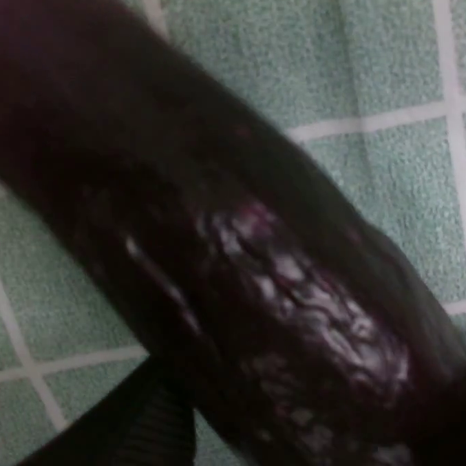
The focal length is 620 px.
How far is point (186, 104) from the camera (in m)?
0.086
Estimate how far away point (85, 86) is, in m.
0.086
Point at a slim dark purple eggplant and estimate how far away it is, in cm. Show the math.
Location: (265, 291)
Edge pixels: (99, 287), (276, 129)
Size in the image = √((276 - 99)² + (287 - 129)²) = 237 px
Physical size ≈ 3.4 cm
Depth = focal length · physical size / size in the image = 620 · 3.4 / 237 = 8.9 cm
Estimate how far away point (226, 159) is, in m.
0.085
